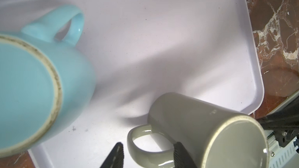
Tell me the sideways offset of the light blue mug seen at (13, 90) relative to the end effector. 0.068 meters left
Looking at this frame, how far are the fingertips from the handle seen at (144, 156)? approx. 0.031 meters
